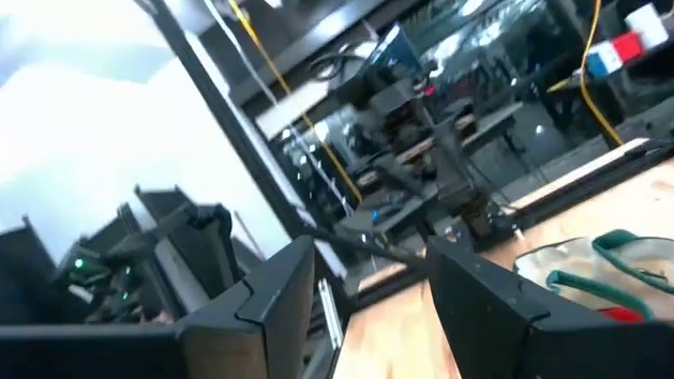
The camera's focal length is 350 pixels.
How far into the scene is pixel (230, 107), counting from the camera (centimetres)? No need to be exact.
78 centimetres
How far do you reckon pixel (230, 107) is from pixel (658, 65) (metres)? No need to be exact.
3.12 metres
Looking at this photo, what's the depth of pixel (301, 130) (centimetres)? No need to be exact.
380 centimetres
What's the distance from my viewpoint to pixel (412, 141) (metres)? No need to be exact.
0.44 metres
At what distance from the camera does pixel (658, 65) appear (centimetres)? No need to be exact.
244 centimetres
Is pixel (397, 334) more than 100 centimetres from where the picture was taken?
no
